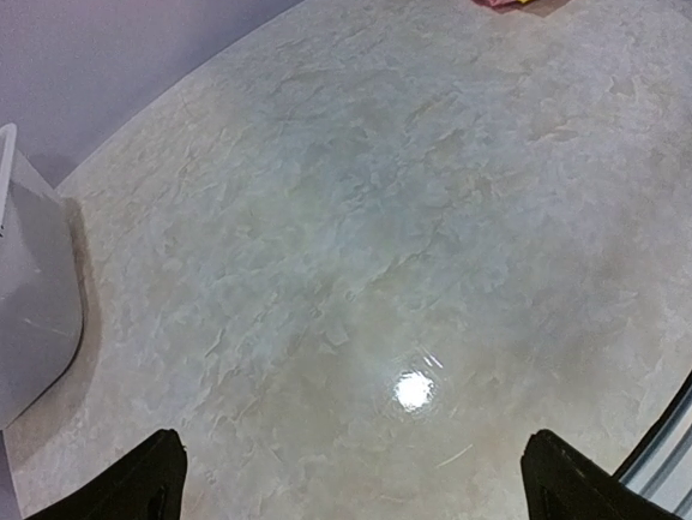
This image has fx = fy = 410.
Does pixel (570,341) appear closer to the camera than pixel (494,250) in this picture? yes
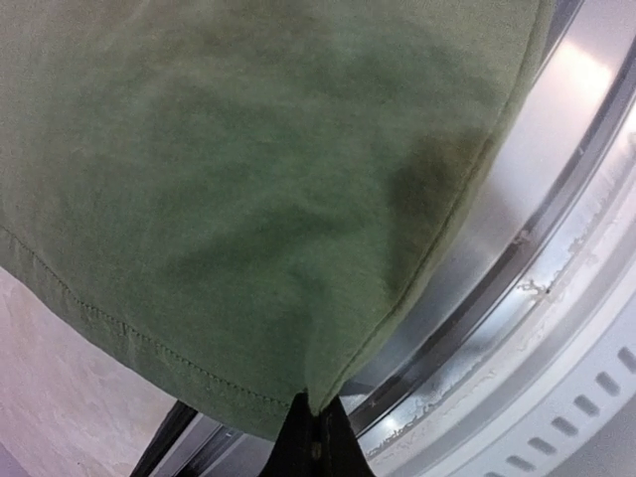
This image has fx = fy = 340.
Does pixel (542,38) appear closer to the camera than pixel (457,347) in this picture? yes
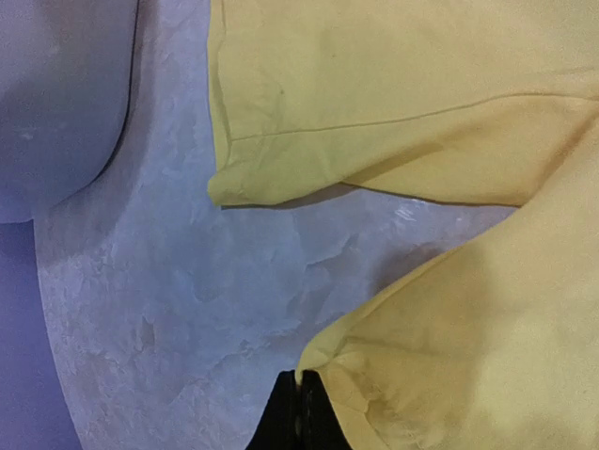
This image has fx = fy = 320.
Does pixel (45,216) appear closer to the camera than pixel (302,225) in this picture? no
